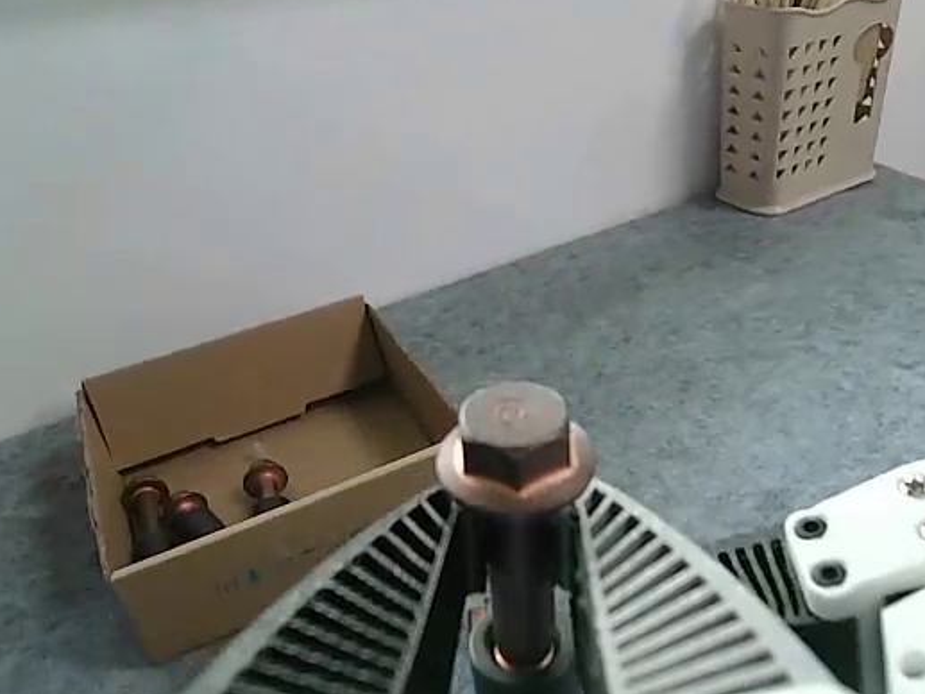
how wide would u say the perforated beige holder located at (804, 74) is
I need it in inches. about 5.2 inches
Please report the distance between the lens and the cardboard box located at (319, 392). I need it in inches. about 17.9 inches
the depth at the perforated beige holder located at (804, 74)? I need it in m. about 0.606 meters
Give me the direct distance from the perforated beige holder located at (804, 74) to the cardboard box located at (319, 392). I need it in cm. about 42.4 centimeters
